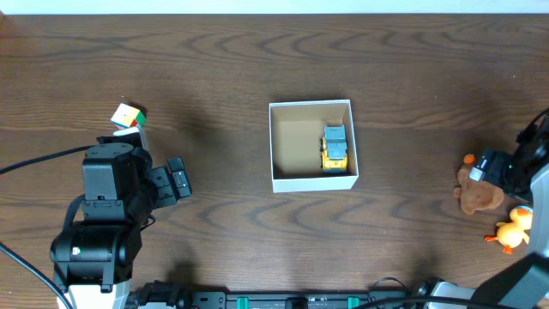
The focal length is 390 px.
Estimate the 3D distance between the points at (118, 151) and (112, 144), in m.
0.033
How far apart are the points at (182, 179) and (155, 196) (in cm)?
5.0
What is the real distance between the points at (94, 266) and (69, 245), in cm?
3.6
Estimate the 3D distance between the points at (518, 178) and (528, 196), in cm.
8.5
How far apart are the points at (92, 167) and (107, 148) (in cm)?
4.5
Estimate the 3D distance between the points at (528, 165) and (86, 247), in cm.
61.7
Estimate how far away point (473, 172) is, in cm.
75.6
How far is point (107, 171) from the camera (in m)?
0.452
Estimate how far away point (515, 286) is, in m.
0.418
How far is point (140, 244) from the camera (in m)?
0.482
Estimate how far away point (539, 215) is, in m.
0.500
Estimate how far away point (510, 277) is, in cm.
43.6
